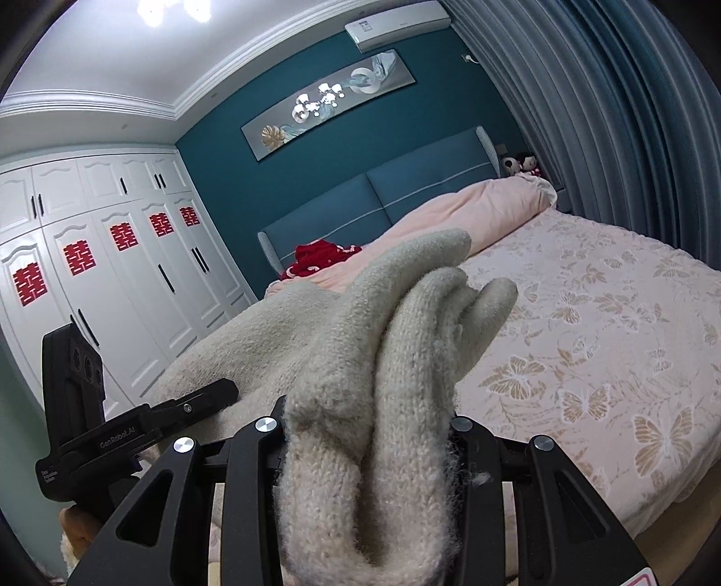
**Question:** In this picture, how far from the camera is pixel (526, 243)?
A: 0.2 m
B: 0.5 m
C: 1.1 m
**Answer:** C

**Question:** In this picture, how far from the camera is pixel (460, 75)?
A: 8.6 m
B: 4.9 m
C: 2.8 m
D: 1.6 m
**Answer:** D

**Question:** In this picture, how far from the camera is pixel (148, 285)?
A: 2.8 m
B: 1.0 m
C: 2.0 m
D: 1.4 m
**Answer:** D

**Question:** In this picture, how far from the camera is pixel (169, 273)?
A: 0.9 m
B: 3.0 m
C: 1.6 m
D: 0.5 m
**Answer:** C

